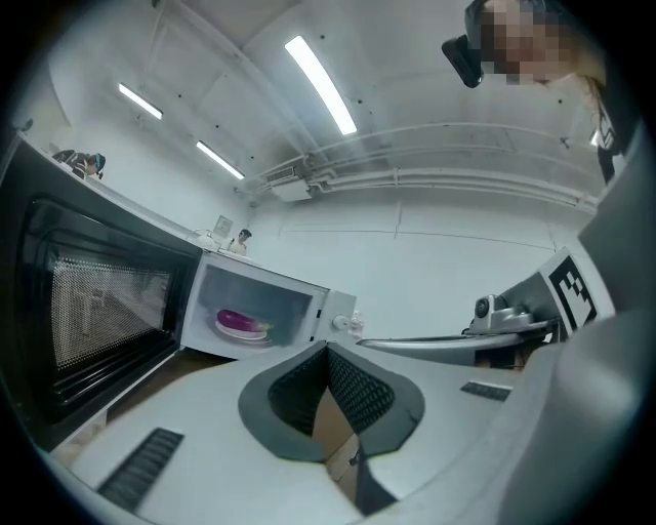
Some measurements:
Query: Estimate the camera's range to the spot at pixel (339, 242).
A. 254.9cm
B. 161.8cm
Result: A. 254.9cm
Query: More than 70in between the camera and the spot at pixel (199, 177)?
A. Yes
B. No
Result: A. Yes
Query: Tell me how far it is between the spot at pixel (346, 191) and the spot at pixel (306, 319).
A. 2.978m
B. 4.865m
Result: A. 2.978m
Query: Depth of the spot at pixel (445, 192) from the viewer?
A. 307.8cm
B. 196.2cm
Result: B. 196.2cm
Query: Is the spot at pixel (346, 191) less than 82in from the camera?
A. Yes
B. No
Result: B. No
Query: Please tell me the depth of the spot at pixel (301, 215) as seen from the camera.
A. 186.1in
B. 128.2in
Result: B. 128.2in
